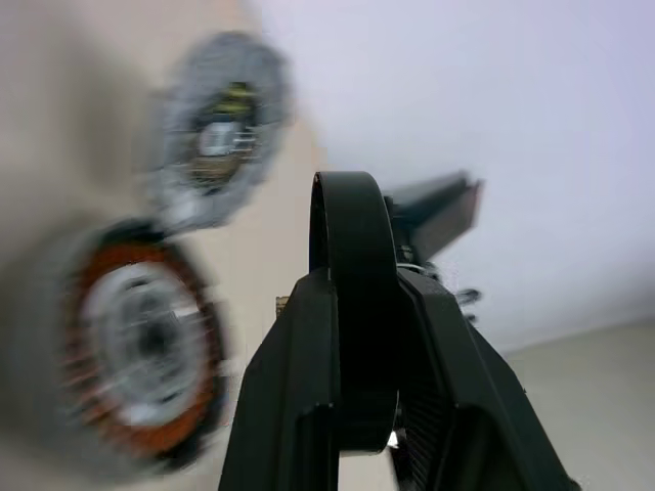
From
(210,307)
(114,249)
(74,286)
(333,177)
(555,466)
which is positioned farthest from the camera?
(210,307)

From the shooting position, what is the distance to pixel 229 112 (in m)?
0.180

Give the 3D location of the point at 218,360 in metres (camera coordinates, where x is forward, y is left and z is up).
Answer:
(0.190, 0.051, -0.055)

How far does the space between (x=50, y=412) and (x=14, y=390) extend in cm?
1.2

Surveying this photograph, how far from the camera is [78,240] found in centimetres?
12.8

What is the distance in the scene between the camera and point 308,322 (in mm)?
68

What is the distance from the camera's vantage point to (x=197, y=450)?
150 millimetres

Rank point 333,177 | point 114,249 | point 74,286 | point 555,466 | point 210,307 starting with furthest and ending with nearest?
point 210,307
point 114,249
point 74,286
point 333,177
point 555,466

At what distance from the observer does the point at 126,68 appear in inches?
9.09

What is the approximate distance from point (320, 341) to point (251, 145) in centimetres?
16.0

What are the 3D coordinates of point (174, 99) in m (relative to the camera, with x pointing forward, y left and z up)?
(0.144, 0.054, 0.052)

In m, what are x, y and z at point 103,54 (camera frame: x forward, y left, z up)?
(0.214, 0.120, 0.103)

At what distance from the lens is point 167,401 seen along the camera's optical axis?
0.149 meters

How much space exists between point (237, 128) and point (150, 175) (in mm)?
56

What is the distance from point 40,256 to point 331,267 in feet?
0.344

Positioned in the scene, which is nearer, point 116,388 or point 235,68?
point 116,388

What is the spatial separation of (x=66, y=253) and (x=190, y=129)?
0.068m

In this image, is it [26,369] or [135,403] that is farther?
[135,403]

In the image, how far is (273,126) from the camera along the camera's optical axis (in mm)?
212

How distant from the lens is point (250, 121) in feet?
0.642

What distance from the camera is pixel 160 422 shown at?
142 mm

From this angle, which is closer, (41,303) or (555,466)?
(555,466)

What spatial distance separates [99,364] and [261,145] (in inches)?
5.18
